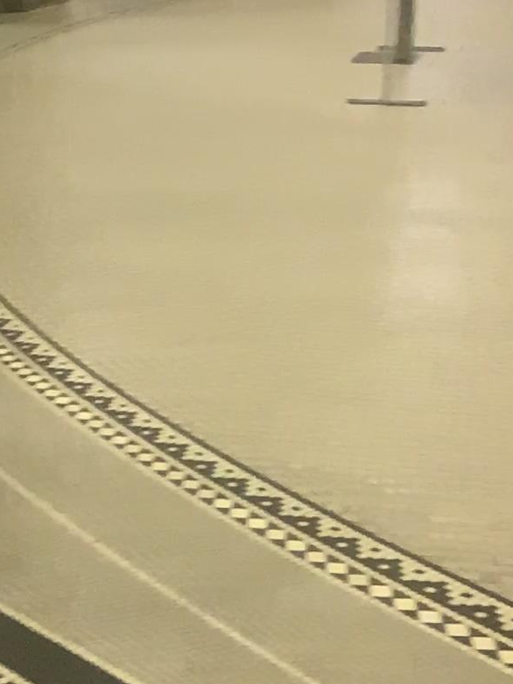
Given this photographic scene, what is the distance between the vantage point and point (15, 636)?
2.73 m

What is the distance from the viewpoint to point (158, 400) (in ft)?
12.6

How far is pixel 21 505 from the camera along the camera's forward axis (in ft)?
10.7

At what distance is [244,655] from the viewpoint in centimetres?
270

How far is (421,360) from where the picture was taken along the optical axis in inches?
163

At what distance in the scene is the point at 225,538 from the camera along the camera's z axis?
3137 millimetres

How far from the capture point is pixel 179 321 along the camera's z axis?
442 cm

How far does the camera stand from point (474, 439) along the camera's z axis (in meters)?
3.63
